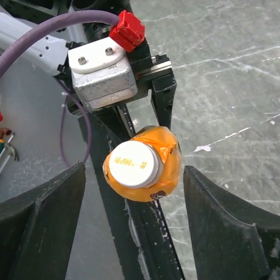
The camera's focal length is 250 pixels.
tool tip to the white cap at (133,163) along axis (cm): 1.1
